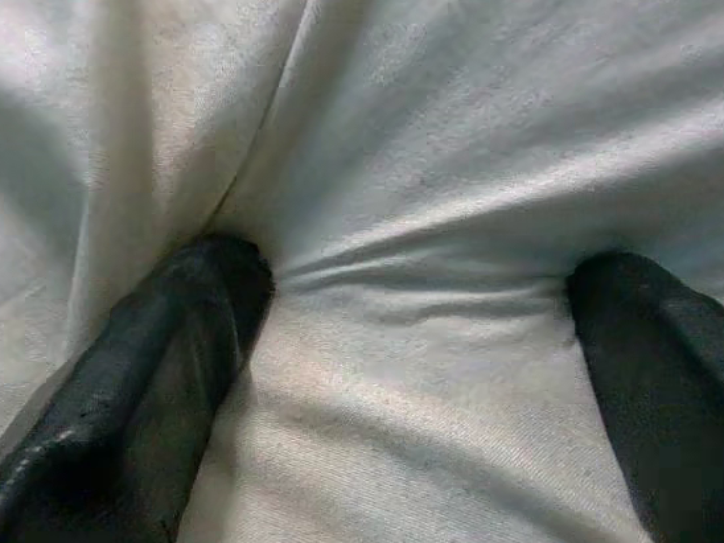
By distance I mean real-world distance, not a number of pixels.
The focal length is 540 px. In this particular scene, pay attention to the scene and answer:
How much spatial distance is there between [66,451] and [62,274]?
41 millimetres

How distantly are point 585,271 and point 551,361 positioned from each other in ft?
0.056

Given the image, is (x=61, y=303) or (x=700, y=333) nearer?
(x=700, y=333)

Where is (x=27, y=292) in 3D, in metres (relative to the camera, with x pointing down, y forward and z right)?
(0.003, 0.089, -0.055)

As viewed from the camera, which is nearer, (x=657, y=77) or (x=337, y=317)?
(x=657, y=77)

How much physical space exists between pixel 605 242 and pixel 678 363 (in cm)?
2.6

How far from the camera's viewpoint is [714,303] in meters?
0.073

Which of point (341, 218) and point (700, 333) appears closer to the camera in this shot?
point (700, 333)

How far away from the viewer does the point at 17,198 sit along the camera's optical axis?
0.278 feet

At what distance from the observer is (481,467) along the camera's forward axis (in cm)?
8.6

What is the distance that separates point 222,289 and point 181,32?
4.0 centimetres

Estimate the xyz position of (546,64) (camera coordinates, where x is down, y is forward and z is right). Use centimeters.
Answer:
(-3.1, 7.9, 2.8)

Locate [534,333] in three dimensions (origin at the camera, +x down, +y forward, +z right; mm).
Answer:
(11, 95, 31)

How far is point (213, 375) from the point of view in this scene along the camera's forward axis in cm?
8.5

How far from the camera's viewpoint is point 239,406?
3.66 inches

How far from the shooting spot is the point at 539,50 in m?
0.079

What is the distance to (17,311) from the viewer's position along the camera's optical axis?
0.290 feet

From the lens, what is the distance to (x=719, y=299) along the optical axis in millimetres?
93

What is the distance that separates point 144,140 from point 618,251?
3.07 inches

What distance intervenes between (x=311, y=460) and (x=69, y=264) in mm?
50

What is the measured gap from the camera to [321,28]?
7.8cm
